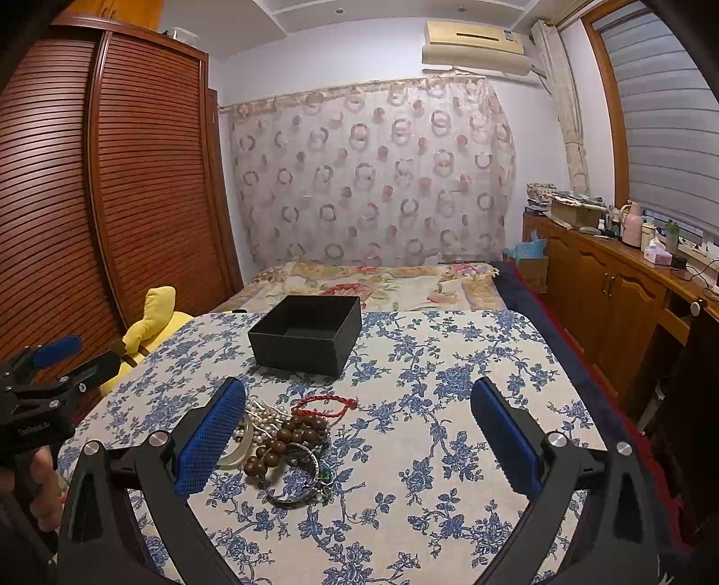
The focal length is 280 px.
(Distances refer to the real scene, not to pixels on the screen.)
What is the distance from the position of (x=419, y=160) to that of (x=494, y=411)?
217.5 centimetres

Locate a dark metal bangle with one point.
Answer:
(297,477)

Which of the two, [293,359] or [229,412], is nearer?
[229,412]

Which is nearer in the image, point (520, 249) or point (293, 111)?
point (520, 249)

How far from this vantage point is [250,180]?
6.845 ft

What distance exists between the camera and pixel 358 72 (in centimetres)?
162.6

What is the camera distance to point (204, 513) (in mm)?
167

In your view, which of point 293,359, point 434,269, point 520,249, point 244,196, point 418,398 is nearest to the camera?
point 418,398

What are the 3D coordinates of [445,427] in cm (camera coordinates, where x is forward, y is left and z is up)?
(25.5, -8.9, -12.7)

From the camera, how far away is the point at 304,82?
170.2 centimetres

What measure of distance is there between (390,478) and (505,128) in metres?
2.386

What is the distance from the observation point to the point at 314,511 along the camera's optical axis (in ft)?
0.595

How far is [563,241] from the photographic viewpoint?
136.8cm

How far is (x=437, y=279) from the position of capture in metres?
1.351

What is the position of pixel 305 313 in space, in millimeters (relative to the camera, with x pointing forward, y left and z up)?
(466, 90, -17)

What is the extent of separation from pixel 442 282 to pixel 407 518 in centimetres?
122.7

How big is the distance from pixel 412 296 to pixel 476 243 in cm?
120.5

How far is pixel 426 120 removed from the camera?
68.47 inches
